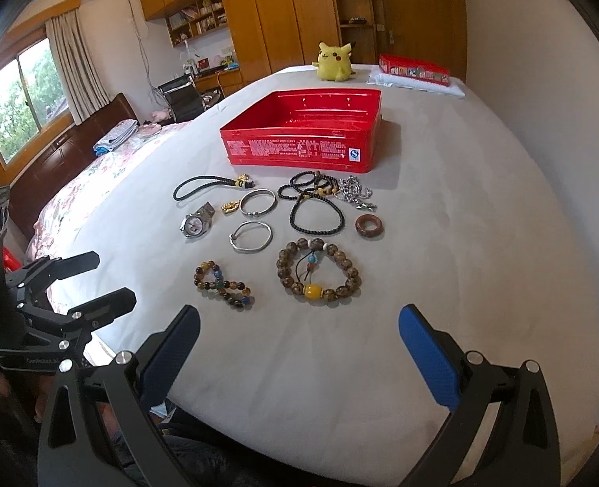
Work out which of the surface at (279, 67) and the surface at (360, 155) is closer to the camera.
A. the surface at (279, 67)
B. the surface at (360, 155)
Answer: B
The surface at (439, 255) closer than the surface at (344, 92)?
A. Yes
B. No
Answer: A
how far apart the surface at (290, 80) and the surface at (349, 310)
A. 95.8 centimetres
B. 279.2 centimetres
C. 136.8 centimetres
D. 195.5 centimetres
Answer: A
